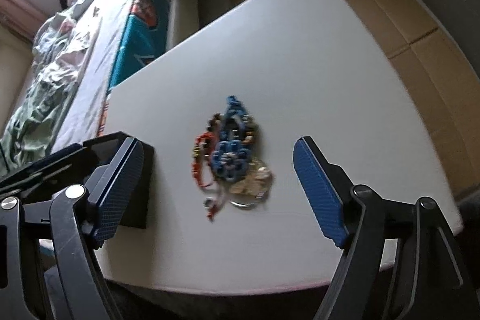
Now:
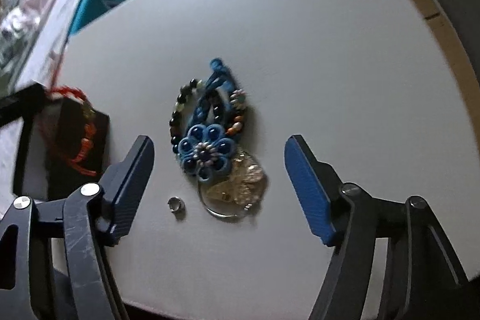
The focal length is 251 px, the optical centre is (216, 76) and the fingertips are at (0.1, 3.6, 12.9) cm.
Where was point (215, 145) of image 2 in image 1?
[237, 153]
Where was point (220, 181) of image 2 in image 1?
[240, 179]
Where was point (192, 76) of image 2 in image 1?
[216, 110]
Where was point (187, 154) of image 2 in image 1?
[217, 162]
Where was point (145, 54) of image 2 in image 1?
[179, 98]
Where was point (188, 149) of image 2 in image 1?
[217, 158]
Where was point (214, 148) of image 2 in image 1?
[236, 156]
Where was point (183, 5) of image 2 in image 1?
[206, 58]
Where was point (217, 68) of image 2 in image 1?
[232, 102]
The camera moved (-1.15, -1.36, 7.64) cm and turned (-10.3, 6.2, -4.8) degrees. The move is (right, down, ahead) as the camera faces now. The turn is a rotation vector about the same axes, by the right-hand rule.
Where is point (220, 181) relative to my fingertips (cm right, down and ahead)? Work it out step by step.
Same point in image 1: (240, 179)
Lens distortion: small
Without the rotation = (240, 179) rotated by (10.3, -6.2, 4.8) degrees = (206, 130)
Parallax in y = 130 - 181 = -51 px
Pixels from centre = 130 - 76 = 54 px
Depth = (focal length × move down - pixels from centre × move ahead) / parallax = (251 × (-1.36) - 54 × 7.64) / (-51) = (-341.36 - 412.56) / (-51) = -753.92 / (-51) = 14.8 cm
Right of the camera ≈ 0.3 cm
Down from the camera ≈ 6.6 cm
From the fingertips = (right, down, depth) - fingertips = (0.3, 6.6, 14.8) - (0.1, 3.6, 12.9) = (0.2, 3.0, 1.9) cm
If I closed now, would that point be between the fingertips? no
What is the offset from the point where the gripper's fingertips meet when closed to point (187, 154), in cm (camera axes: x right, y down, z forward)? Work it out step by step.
Same point in image 1: (217, 162)
Lens distortion: small
Without the rotation = (217, 162) rotated by (10.3, -6.2, 4.8) degrees = (185, 113)
Parallax in y = 113 - 154 = -41 px
Pixels from centre = 113 - 76 = 37 px
Depth = (focal length × move down - pixels from centre × move ahead) / parallax = (251 × (-1.36) - 37 × 7.64) / (-41) = (-341.36 - 282.68) / (-41) = -624.04 / (-41) = 15.2 cm
Right of the camera ≈ -1.8 cm
Down from the camera ≈ 4.9 cm
From the fingertips = (right, down, depth) - fingertips = (-1.8, 4.9, 15.2) - (0.1, 3.6, 12.9) = (-1.9, 1.3, 2.3) cm
If I closed now, would that point be between the fingertips? no
